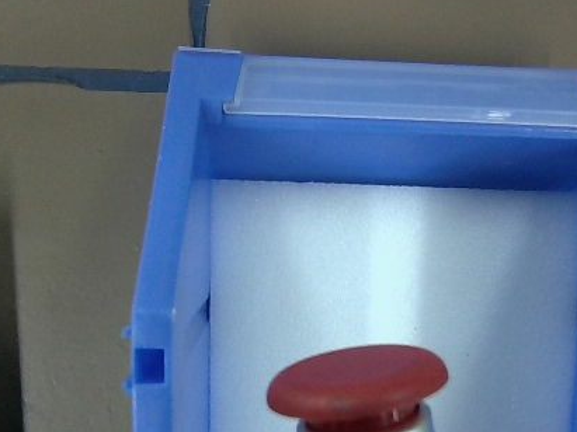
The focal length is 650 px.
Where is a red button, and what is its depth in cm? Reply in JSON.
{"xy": [355, 392], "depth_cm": 14.2}
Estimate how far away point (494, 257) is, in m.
0.306
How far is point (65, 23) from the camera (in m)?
0.301
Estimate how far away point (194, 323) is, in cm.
23.7
